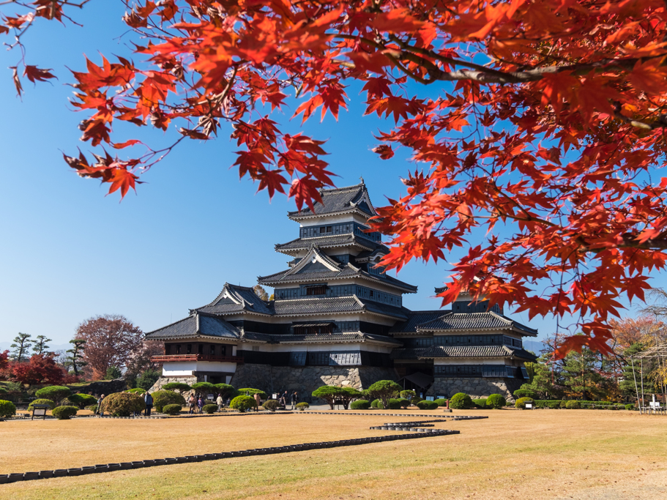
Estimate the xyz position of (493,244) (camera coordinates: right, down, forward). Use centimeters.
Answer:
(111, -4, 351)

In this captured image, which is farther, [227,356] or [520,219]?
[227,356]

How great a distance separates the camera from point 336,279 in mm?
36917

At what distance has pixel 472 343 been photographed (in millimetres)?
35277

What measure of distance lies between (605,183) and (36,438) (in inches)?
588

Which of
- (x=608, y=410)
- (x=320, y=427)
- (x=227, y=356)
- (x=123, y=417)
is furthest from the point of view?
(x=227, y=356)

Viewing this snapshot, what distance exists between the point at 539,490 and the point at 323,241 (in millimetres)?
34067

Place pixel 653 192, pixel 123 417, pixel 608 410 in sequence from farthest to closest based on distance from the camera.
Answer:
pixel 608 410 → pixel 123 417 → pixel 653 192

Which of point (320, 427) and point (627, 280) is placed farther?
point (320, 427)

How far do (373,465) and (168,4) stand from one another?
289 inches

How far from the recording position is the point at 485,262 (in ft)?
11.0

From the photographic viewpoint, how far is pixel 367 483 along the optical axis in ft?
22.1

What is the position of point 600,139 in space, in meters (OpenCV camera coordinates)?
(1.94, -0.80, 3.65)

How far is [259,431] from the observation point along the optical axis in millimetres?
15302

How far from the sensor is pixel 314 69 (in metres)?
2.78

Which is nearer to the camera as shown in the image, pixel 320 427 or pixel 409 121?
pixel 409 121

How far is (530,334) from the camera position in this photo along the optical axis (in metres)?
38.8

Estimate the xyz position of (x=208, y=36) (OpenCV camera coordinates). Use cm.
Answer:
(-48, -81, 196)

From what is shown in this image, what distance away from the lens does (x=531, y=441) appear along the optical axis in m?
12.0

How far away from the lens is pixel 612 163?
344cm

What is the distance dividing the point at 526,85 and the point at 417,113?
2.31 ft

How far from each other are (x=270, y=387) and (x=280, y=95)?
3598 centimetres

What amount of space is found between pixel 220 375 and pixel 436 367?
592 inches
